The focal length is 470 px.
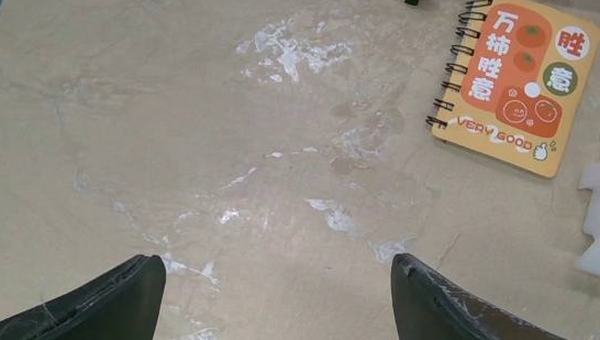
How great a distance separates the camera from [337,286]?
29.8 cm

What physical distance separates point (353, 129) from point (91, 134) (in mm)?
182

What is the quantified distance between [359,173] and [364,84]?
60mm

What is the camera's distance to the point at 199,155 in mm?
320

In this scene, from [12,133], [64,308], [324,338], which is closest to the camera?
[64,308]

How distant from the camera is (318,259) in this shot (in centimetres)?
30.2

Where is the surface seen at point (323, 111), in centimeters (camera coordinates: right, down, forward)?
(1.6, -3.8, 31.6)

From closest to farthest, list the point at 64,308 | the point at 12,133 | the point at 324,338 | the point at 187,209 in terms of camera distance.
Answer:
the point at 64,308 → the point at 324,338 → the point at 187,209 → the point at 12,133

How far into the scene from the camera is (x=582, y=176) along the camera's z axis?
0.291m

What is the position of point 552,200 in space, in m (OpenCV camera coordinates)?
(0.157, 0.019, 0.293)

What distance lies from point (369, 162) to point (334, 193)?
30 millimetres

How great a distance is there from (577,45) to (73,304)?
0.315 metres

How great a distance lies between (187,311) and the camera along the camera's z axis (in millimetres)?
305

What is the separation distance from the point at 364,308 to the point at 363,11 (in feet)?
0.645

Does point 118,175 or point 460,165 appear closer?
point 460,165

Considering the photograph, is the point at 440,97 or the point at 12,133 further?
the point at 12,133

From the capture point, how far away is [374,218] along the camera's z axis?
0.991 feet

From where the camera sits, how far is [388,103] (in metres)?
0.312

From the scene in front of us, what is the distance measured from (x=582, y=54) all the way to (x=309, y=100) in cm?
17.4

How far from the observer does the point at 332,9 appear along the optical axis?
326 mm

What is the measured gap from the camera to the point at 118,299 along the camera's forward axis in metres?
0.108

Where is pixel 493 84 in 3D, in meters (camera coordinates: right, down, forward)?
(0.121, -0.053, 0.295)

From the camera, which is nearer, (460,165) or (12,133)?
(460,165)
